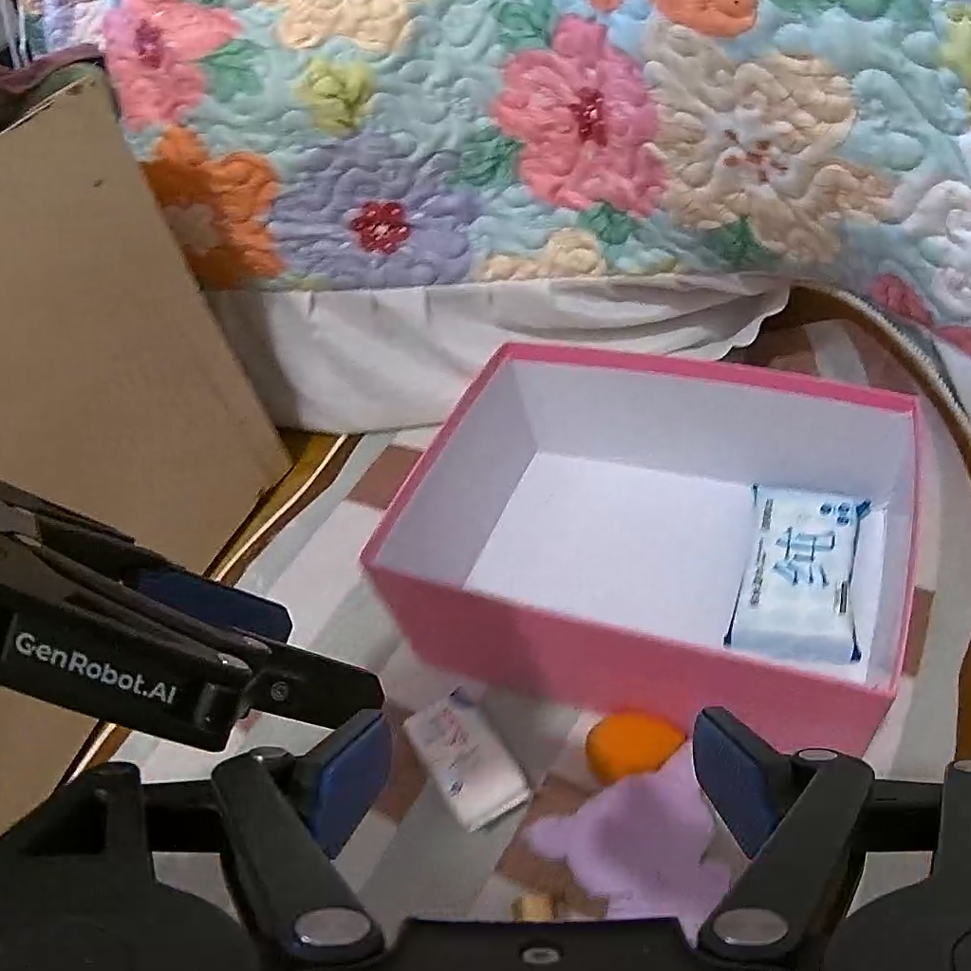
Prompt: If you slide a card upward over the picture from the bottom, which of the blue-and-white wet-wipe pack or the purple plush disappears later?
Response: The blue-and-white wet-wipe pack

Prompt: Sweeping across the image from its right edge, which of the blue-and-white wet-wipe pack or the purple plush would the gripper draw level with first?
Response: The blue-and-white wet-wipe pack

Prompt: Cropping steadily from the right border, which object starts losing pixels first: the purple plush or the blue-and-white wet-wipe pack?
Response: The blue-and-white wet-wipe pack

